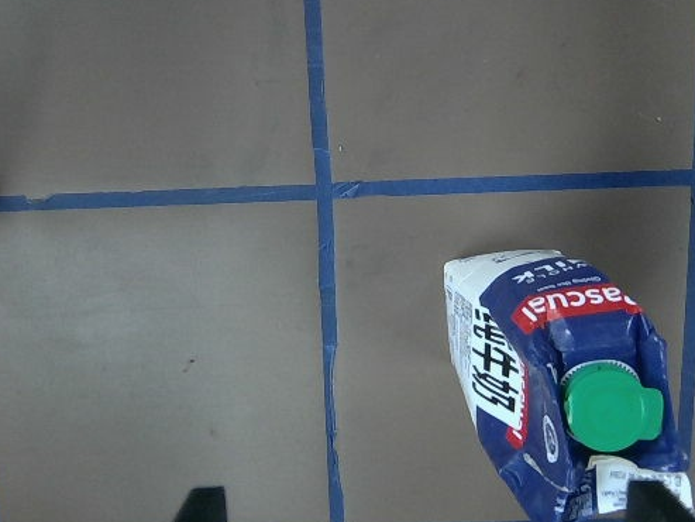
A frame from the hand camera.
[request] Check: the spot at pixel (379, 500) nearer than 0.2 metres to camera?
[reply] no
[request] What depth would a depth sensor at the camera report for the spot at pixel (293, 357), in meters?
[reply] 0.438 metres
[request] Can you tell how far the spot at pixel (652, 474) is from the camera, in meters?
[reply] 0.234 metres
